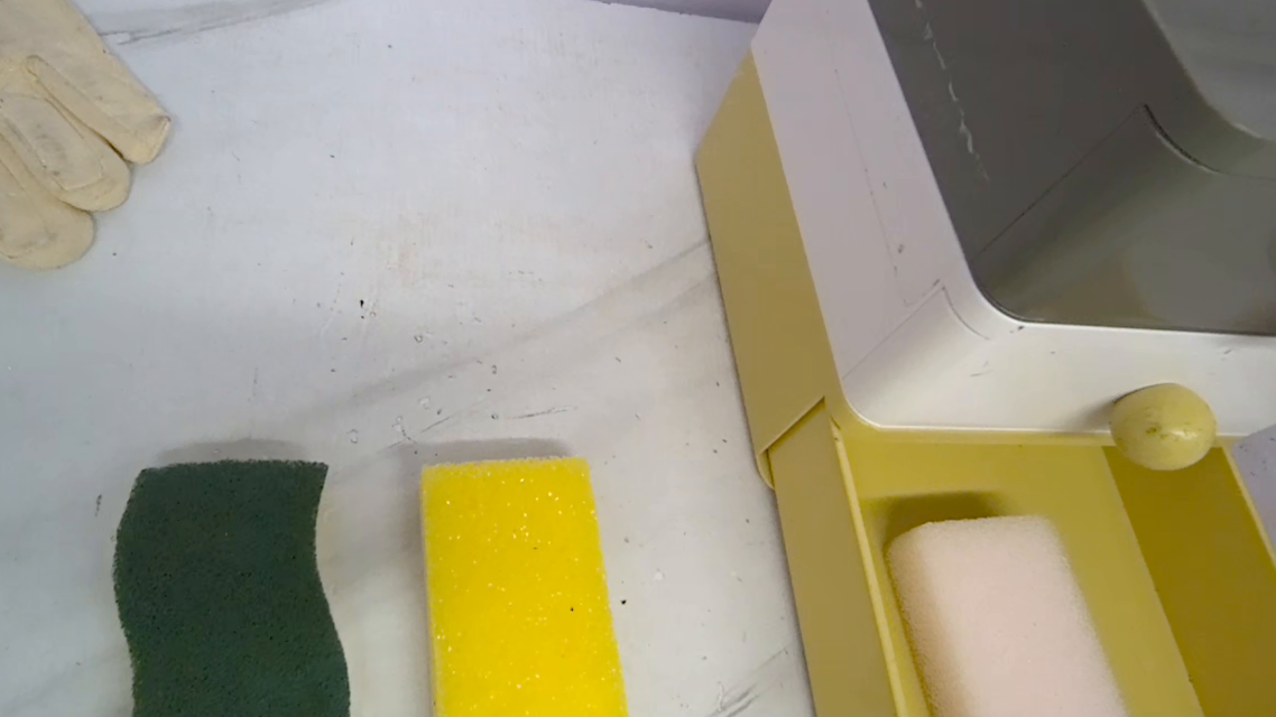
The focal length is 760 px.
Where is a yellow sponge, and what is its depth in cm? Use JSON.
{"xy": [527, 652], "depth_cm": 27.6}
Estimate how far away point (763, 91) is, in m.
0.355
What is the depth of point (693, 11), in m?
0.528
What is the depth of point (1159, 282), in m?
0.211
